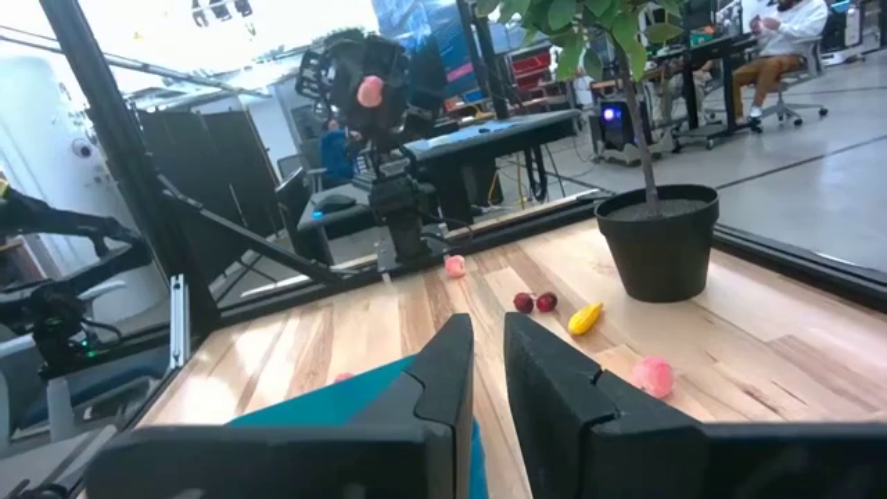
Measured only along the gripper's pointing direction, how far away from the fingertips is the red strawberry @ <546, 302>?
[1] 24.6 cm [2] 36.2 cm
2
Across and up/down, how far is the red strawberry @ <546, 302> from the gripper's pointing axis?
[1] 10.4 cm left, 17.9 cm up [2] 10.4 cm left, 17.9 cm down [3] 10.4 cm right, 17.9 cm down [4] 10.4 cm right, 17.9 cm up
3
